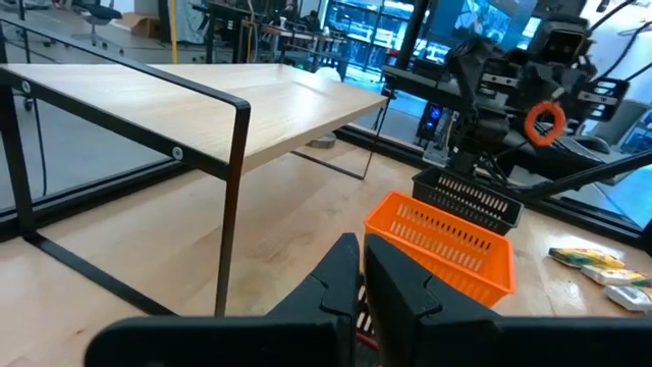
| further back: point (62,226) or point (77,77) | point (62,226) |
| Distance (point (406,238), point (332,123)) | 19.5 cm |
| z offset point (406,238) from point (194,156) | 24.3 cm |
